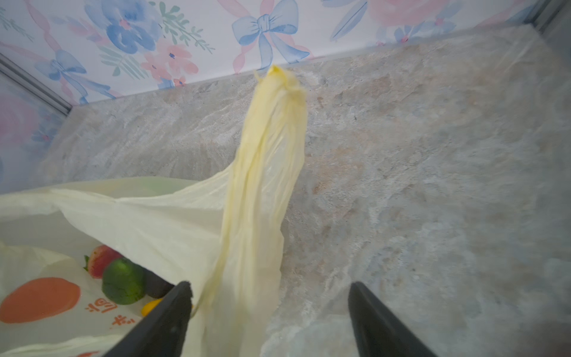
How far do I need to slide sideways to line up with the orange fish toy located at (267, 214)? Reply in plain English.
This image doesn't seem to have an orange fish toy in it.

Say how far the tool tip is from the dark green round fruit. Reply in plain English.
The gap between the jaw tips and the dark green round fruit is about 27.2 cm.

